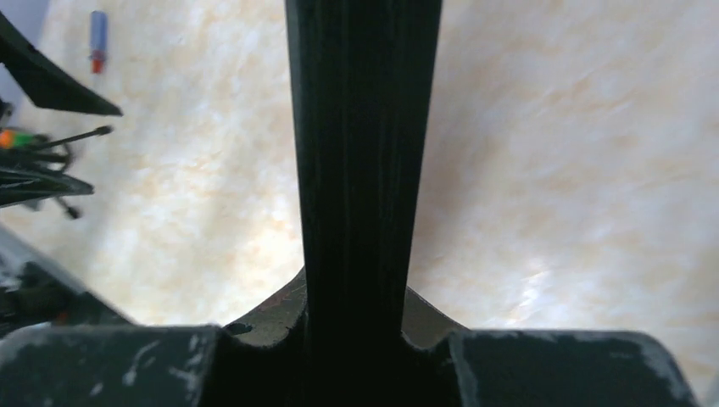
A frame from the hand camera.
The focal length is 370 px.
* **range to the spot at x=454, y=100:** 43.1 cm
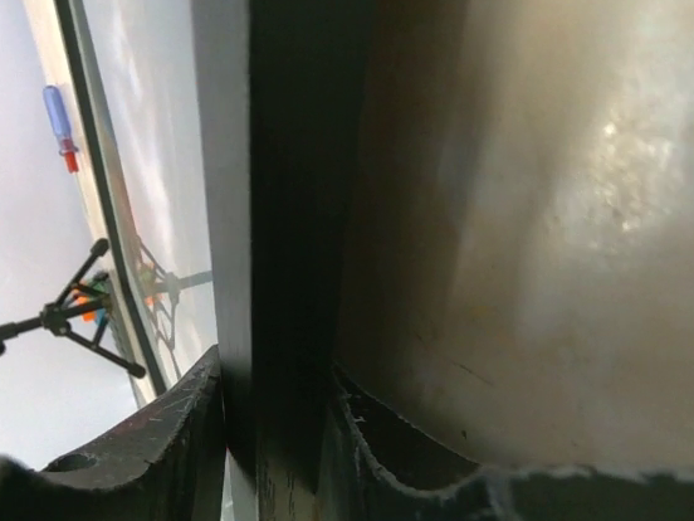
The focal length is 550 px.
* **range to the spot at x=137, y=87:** 24.8 cm
